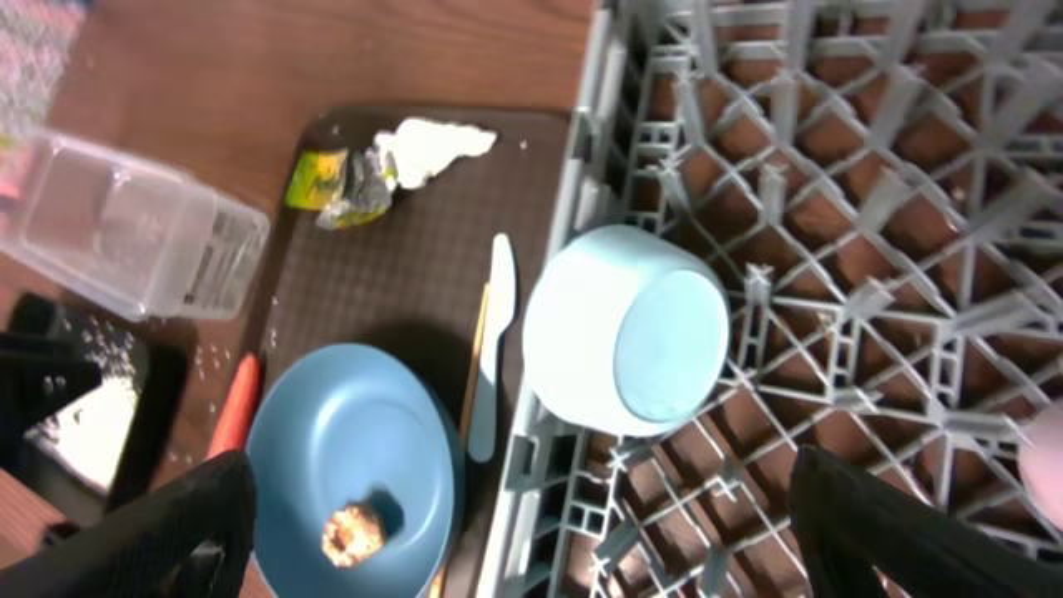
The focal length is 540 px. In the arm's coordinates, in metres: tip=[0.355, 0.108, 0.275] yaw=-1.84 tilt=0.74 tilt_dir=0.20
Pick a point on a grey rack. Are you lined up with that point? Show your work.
Grey rack: pixel (866, 374)
Going straight down, the gripper lands at: (696, 438)
Offset right in the image ≈ 0.098 m
Offset up in the image ≈ 0.037 m
Image right, in the arm's axes = (cos(yaw), sin(yaw)) = (cos(-1.84), sin(-1.84)) = (-0.266, -0.964)
Image up, in the arm's axes = (-sin(yaw), cos(yaw)) = (0.964, -0.266)
Move = offset right × image right + offset up × image up = 0.098 × (-0.266, -0.964) + 0.037 × (0.964, -0.266) = (0.010, -0.104) m
Goal = tip + move = (0.355, 0.108) + (0.010, -0.104) = (0.365, 0.004) m
Distance to move = √(0.010² + (-0.104)²) = 0.104 m
Lined up (within 0.02 m)? 0.104 ≥ 0.02, so no
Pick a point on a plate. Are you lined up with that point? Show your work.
Plate: pixel (352, 442)
Going straight down, the gripper lands at: (696, 438)
Offset right in the image ≈ -0.272 m
Offset up in the image ≈ -0.009 m
Image right, in the arm's axes = (cos(yaw), sin(yaw)) = (cos(-1.84), sin(-1.84)) = (-0.266, -0.964)
Image up, in the arm's axes = (-sin(yaw), cos(yaw)) = (0.964, -0.266)
Move = offset right × image right + offset up × image up = -0.272 × (-0.266, -0.964) + (-0.009) × (0.964, -0.266) = (0.064, 0.265) m
Goal = tip + move = (0.355, 0.108) + (0.064, 0.265) = (0.419, 0.373) m
Distance to move = √(0.064² + 0.265²) = 0.273 m
Lined up (within 0.02 m)? 0.273 ≥ 0.02, so no
